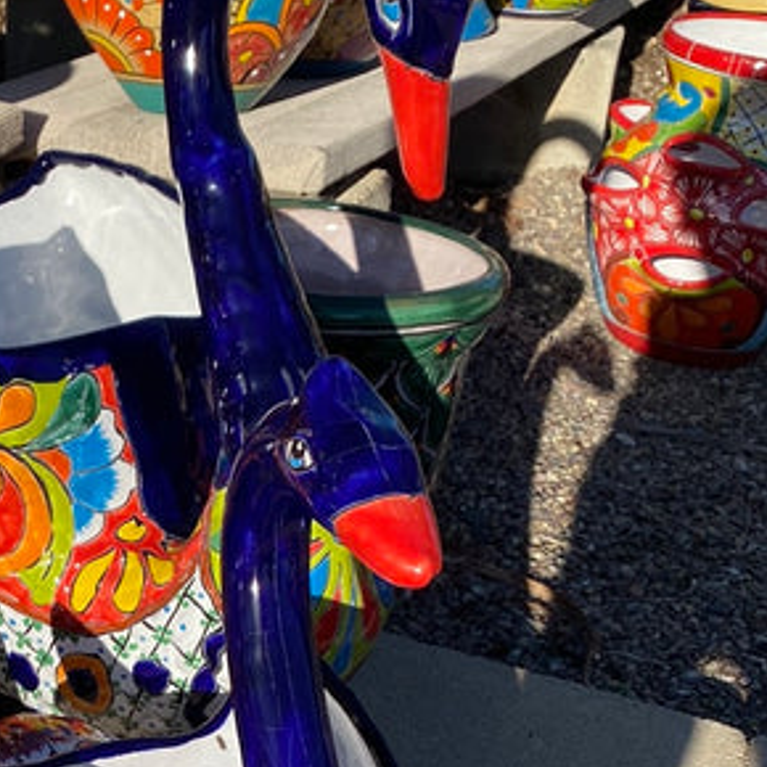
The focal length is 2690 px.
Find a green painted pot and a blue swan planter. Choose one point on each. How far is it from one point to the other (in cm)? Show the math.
Green painted pot: at (398, 305), depth: about 191.2 cm
Blue swan planter: at (128, 331), depth: about 177.7 cm
Offset in the image plane: about 19.7 cm
Depth offset = 191.2 - 177.7 = 13.5 cm
Total distance = sqrt(offset in the image plane^2 + depth offset^2) = sqrt(19.7^2 + 13.5^2) = 23.9 cm
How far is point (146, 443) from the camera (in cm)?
177.9
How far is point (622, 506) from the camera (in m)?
2.432
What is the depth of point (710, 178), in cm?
261.5
